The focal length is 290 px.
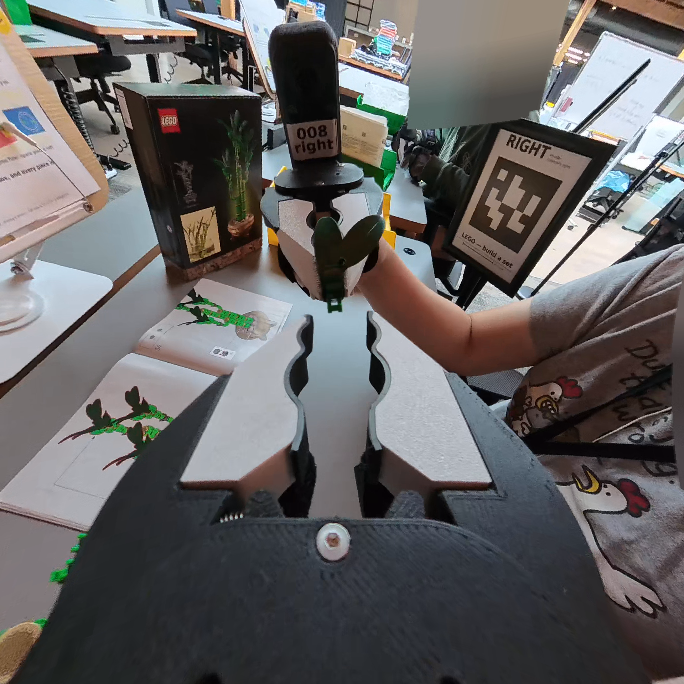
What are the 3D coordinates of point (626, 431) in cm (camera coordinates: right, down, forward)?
(30.1, 9.5, 30.4)

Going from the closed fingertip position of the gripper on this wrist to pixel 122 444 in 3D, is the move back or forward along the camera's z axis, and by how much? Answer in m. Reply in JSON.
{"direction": "forward", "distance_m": 0.171}

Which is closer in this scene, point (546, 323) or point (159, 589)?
point (159, 589)

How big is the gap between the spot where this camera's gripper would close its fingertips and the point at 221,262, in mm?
487

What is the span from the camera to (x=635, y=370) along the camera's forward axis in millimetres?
313

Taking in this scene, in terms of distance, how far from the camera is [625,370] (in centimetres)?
32.0

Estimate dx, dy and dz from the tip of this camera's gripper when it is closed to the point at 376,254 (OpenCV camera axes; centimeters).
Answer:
(3.0, -6.2, 9.7)

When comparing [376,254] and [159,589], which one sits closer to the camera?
[159,589]

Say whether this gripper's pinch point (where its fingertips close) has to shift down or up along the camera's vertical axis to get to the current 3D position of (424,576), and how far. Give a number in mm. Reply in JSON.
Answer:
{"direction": "down", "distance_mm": 52}

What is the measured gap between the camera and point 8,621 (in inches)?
8.90

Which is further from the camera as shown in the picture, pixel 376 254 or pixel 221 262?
pixel 221 262

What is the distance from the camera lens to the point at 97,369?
376mm

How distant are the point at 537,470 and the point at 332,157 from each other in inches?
10.49

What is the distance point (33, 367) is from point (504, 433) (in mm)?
522

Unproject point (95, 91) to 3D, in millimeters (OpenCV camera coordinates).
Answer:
(-2097, -2134, 2443)

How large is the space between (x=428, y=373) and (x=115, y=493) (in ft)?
0.28

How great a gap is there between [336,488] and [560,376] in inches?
12.68

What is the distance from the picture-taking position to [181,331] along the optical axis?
0.44m

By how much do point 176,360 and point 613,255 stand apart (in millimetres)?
4334

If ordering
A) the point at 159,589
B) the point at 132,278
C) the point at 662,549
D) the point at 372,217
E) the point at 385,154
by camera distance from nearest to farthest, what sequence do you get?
1. the point at 159,589
2. the point at 372,217
3. the point at 662,549
4. the point at 132,278
5. the point at 385,154

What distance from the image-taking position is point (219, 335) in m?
0.45

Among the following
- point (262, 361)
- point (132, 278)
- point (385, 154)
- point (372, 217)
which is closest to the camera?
point (262, 361)

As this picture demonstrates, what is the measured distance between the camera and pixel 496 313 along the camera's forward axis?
422 millimetres

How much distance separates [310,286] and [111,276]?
49.7 centimetres

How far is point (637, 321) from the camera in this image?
12.74 inches

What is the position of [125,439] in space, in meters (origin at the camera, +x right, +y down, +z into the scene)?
(-0.247, 0.112, 0.329)

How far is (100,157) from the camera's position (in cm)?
203.7
